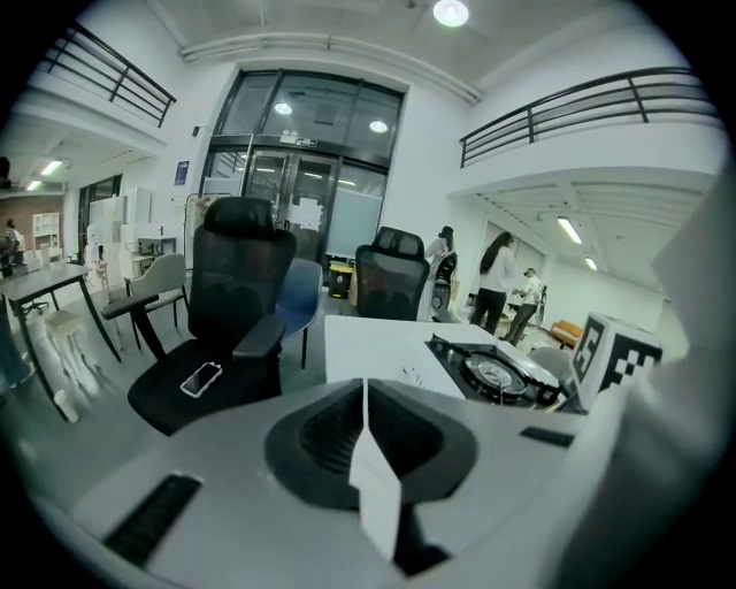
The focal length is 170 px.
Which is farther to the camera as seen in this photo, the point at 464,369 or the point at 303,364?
the point at 303,364

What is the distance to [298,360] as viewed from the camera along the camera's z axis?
1.40 m

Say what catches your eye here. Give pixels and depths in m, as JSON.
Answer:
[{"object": "stove", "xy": [497, 374], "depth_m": 0.262}]

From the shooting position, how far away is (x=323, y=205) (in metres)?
2.86

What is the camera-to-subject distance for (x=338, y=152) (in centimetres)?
254.2

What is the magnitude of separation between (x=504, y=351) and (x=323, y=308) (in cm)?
240.6

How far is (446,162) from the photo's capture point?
273.9cm

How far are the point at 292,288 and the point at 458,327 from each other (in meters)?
1.08

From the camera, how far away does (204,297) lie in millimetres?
610

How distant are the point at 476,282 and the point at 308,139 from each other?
14.925ft

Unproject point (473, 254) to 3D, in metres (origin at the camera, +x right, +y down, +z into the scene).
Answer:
(2.401, -0.888, 3.449)

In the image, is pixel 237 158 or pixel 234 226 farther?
pixel 237 158

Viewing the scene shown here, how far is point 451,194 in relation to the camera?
289.8 cm

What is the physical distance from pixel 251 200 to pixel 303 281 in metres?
0.65

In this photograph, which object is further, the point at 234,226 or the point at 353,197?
the point at 353,197

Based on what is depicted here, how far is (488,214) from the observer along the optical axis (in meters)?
3.23

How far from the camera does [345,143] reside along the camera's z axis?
256.4 centimetres

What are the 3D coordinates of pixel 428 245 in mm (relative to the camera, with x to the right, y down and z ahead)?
(1213, -944, 3159)
